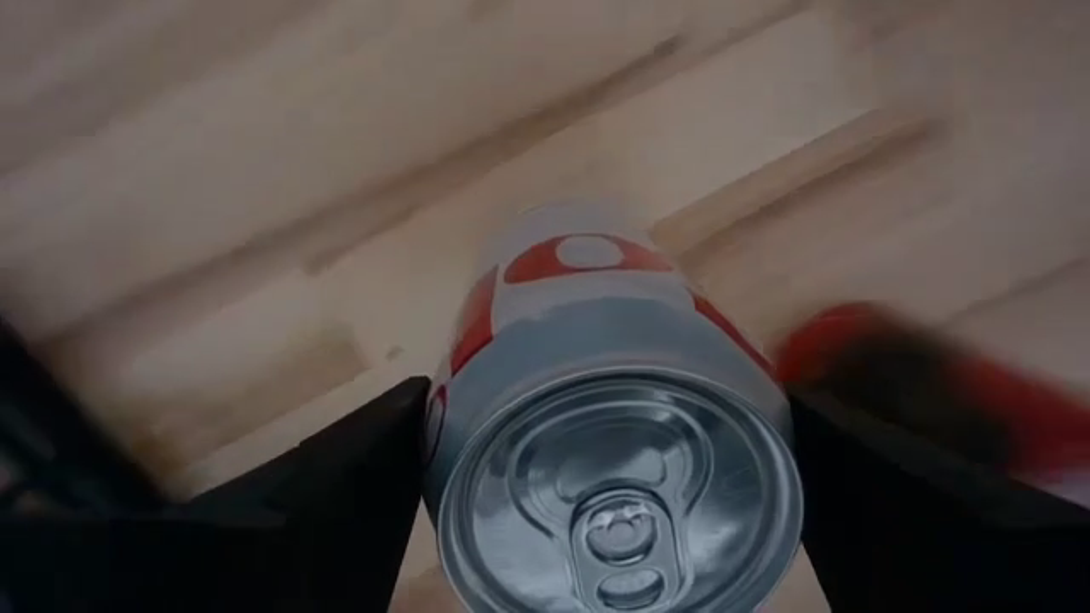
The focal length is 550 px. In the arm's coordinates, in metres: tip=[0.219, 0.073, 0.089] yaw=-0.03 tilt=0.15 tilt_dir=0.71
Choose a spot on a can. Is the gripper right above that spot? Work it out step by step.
Can: at (617, 460)
Spot straight below the gripper: (599, 407)
Error right in the picture ≈ -0.002 m
Error up in the picture ≈ 0.002 m
Picture right, in the arm's axes = (cos(yaw), sin(yaw)) = (cos(-0.03), sin(-0.03)) = (1.000, -0.030)
Picture up, in the arm's axes = (-sin(yaw), cos(yaw)) = (0.030, 1.000)
Move = error right × picture right + error up × picture up = -0.002 × (1.000, -0.030) + 0.002 × (0.030, 1.000) = (-0.002, 0.002) m
Target = tip + move = (0.219, 0.073) + (-0.002, 0.002) = (0.217, 0.075) m
Distance to move = √((-0.002)² + 0.002²) = 0.003 m
Lined up (within 0.02 m)? 0.003 < 0.02, so yes
